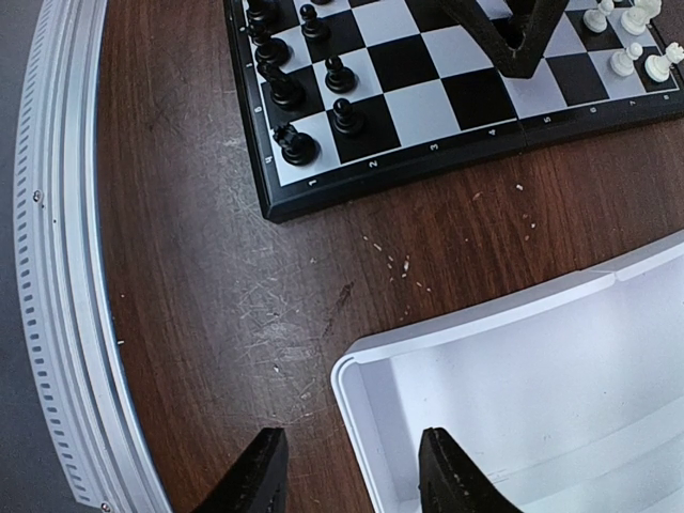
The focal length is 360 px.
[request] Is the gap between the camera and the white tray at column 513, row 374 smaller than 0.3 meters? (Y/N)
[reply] Y.
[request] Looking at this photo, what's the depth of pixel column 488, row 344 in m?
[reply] About 0.174 meters.
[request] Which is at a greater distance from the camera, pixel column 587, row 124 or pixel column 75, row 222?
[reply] Pixel column 75, row 222.
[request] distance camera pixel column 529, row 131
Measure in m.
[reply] About 0.163 meters.
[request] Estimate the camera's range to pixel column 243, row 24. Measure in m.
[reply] About 0.192 meters.
